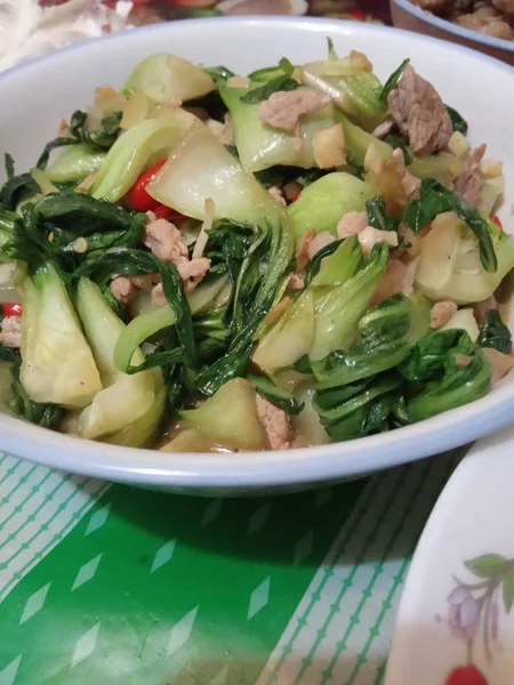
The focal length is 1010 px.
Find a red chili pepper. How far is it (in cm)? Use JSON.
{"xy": [141, 190], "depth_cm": 41.5}
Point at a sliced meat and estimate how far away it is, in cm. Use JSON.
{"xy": [419, 113], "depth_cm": 42.5}
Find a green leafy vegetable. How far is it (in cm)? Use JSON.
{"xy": [114, 383], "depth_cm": 38.5}
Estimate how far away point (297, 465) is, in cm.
33.1
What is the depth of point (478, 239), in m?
0.402
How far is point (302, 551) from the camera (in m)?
0.396
